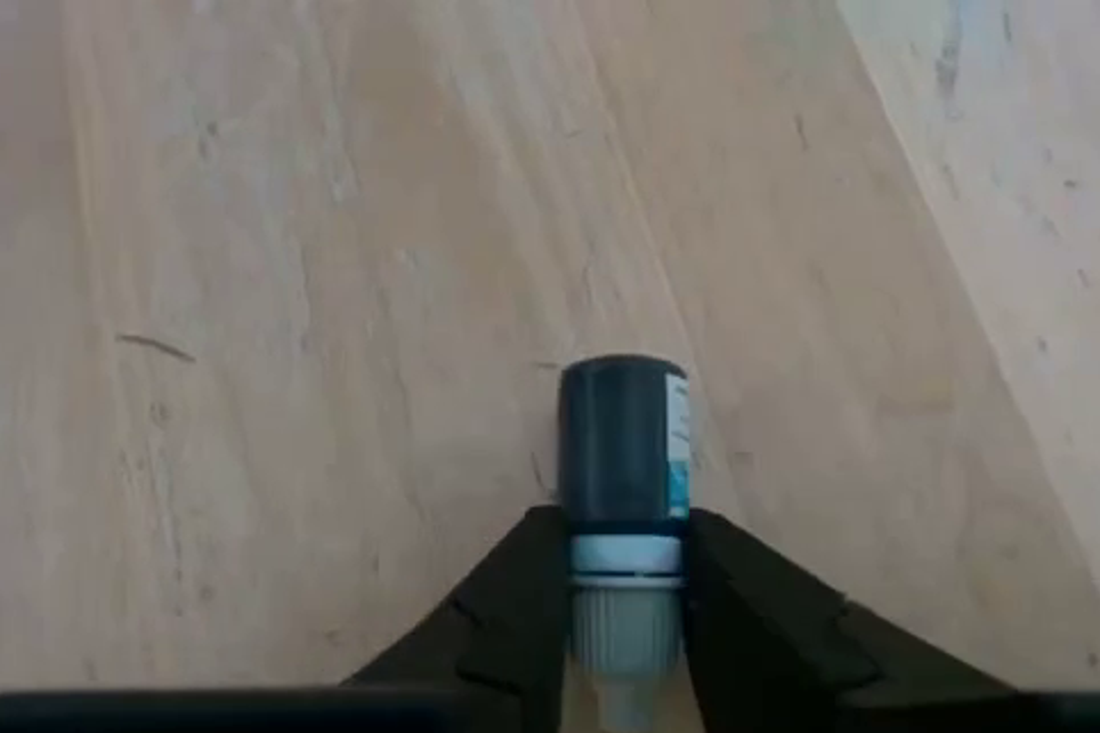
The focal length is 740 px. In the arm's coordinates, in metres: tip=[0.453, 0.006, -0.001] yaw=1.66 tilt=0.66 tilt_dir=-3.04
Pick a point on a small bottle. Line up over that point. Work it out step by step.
Small bottle: pixel (621, 489)
Spot straight below the gripper: (618, 536)
Offset right in the image ≈ -0.001 m
Offset up in the image ≈ 0.004 m
Image right, in the arm's axes = (cos(yaw), sin(yaw)) = (cos(1.66), sin(1.66)) = (-0.089, 0.996)
Image up, in the arm's axes = (-sin(yaw), cos(yaw)) = (-0.996, -0.089)
Move = offset right × image right + offset up × image up = -0.001 × (-0.089, 0.996) + 0.004 × (-0.996, -0.089) = (-0.004, -0.001) m
Goal = tip + move = (0.453, 0.006) + (-0.004, -0.001) = (0.449, 0.005) m
Distance to move = √((-0.004)² + (-0.001)²) = 0.004 m
Lined up to begin with (within 0.02 m)? 0.004 < 0.02, so yes
